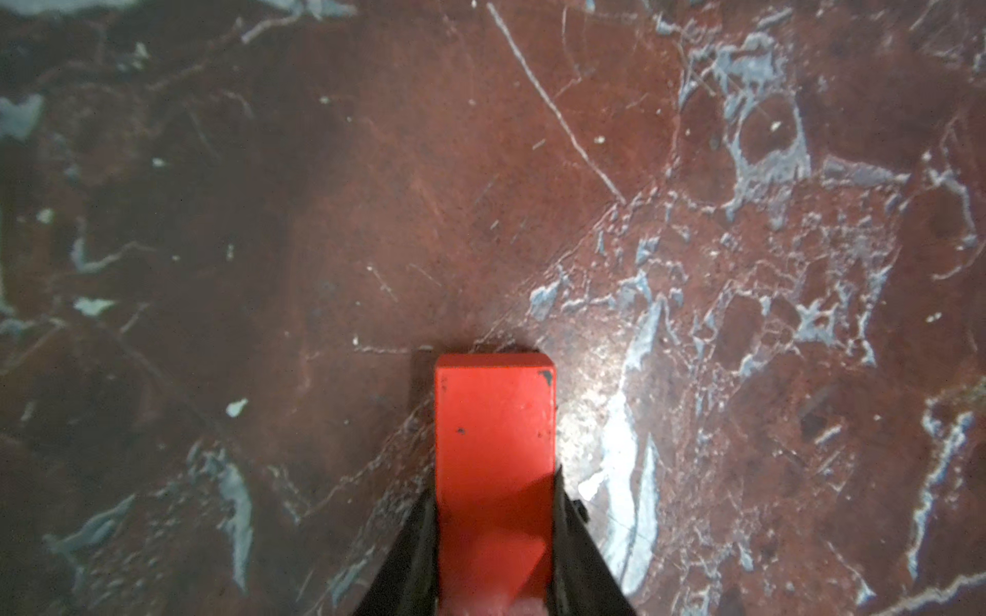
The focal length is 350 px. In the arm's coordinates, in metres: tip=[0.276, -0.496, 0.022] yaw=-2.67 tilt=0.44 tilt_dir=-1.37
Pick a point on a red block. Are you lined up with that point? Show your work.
Red block: at (494, 453)
Going straight down, the gripper lands at: (492, 501)
Error right in the image ≈ -0.001 m
Error up in the image ≈ 0.018 m
Image right, in the arm's axes = (cos(yaw), sin(yaw)) = (cos(-2.67), sin(-2.67)) = (-0.891, -0.454)
Image up, in the arm's axes = (-sin(yaw), cos(yaw)) = (0.454, -0.891)
Move = error right × image right + error up × image up = -0.001 × (-0.891, -0.454) + 0.018 × (0.454, -0.891) = (0.009, -0.016) m
Goal = tip + move = (0.276, -0.496) + (0.009, -0.016) = (0.285, -0.512) m
Distance to move = √(0.009² + (-0.016)²) = 0.018 m
Lined up (within 0.02 m)? 0.018 < 0.02, so yes
